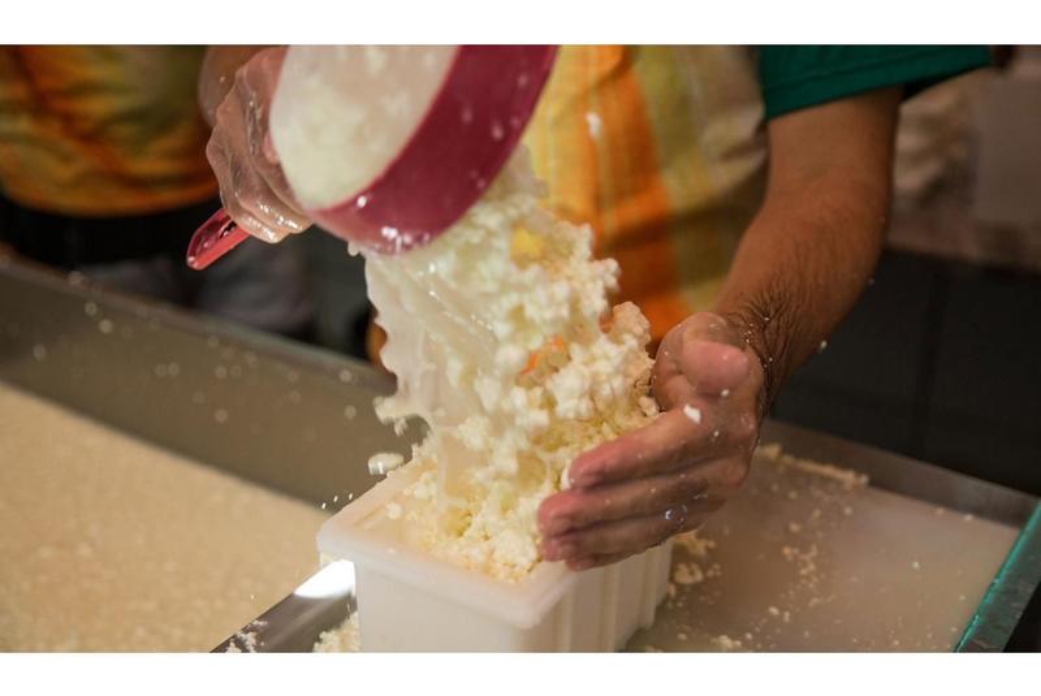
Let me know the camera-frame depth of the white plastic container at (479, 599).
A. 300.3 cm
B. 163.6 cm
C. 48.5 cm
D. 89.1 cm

D

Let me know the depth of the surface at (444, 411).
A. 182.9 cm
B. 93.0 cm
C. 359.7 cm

B

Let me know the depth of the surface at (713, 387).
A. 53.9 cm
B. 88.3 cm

B

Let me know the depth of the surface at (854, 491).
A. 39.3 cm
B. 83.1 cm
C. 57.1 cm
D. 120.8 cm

D

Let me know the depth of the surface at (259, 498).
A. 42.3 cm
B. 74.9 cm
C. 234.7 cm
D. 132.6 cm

D

